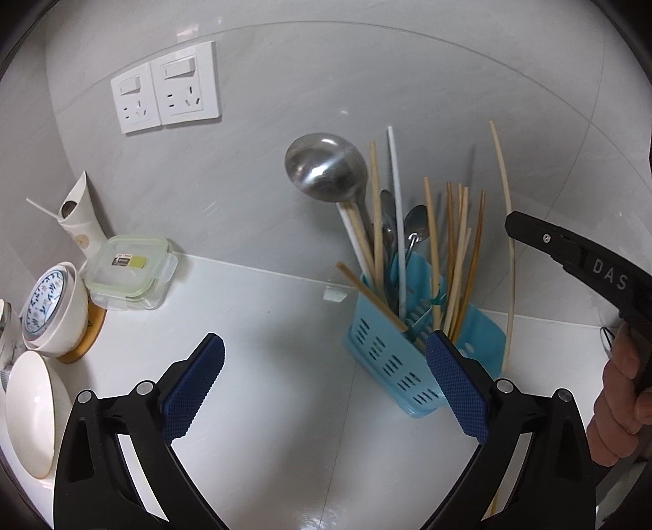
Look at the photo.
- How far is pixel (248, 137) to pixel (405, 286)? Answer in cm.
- 23.0 cm.
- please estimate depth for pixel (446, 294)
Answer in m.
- 0.225 m.
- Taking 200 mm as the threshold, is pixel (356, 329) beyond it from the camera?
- Yes.
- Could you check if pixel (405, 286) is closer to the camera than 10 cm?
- No.
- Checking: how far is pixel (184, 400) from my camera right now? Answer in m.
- 0.070 m.
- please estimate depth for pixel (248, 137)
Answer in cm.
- 22.9 cm.
